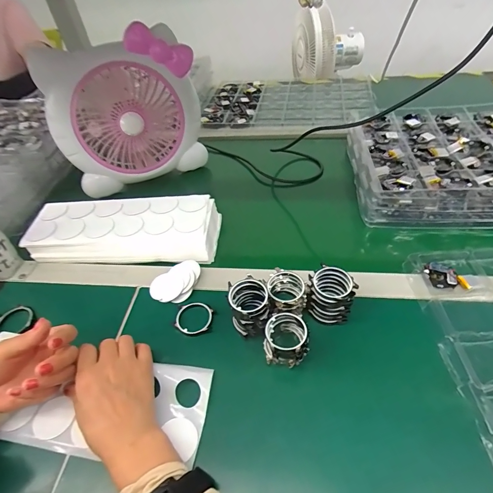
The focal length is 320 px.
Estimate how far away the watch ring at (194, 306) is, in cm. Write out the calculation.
Edge pixels: (175, 318), (212, 318)
True size ≈ 4.8 cm
Apparent size = 212 − 175 = 37 px
Depth = focal length × true size / apparent size = 320 × 4.8 / 37 = 41.5 cm
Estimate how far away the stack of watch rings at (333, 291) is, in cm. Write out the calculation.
Edge pixels: (332, 266), (332, 324)
True size ≈ 7.1 cm
Apparent size = 324 − 266 = 58 px
Depth = focal length × true size / apparent size = 320 × 7.1 / 58 = 39.2 cm
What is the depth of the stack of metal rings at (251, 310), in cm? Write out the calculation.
Edge pixels: (247, 274), (247, 337)
True size ≈ 7.6 cm
Apparent size = 337 − 274 = 63 px
Depth = focal length × true size / apparent size = 320 × 7.6 / 63 = 38.6 cm
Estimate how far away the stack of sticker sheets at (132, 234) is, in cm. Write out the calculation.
Edge pixels: (28, 227), (220, 230)
True size ≈ 30.8 cm
Apparent size = √((220 − 28)² + (230 − 227)²) = 192 px
Depth = focal length × true size / apparent size = 320 × 30.8 / 192 = 51.3 cm
